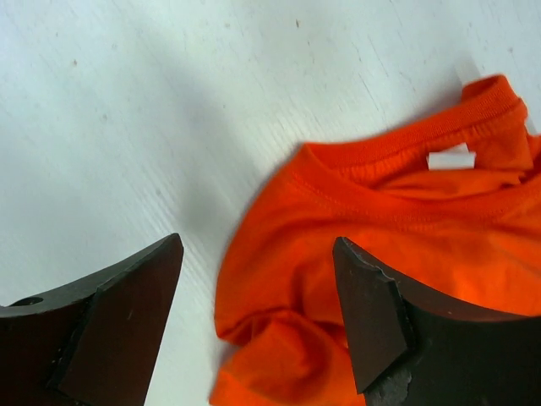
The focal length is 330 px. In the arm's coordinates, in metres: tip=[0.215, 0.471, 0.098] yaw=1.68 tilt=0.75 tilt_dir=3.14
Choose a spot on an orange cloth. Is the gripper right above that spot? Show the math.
Orange cloth: at (459, 230)
Going straight down, the gripper lands at: (249, 216)
Offset right in the image ≈ 0.127 m
Offset up in the image ≈ -0.004 m
Image right, in the arm's axes = (cos(yaw), sin(yaw)) = (cos(1.68), sin(1.68)) = (-0.109, 0.994)
Image up, in the arm's axes = (-sin(yaw), cos(yaw)) = (-0.994, -0.109)
Move = offset right * image right + offset up * image up = 0.127 * (-0.109, 0.994) + (-0.004) * (-0.994, -0.109) = (-0.010, 0.127) m
New position = tip + move = (0.215, 0.471) + (-0.010, 0.127) = (0.205, 0.598) m
Distance to move = sqrt((-0.010)^2 + 0.127^2) = 0.127 m
Lined up (within 0.02 m)? 0.127 >= 0.02, so no
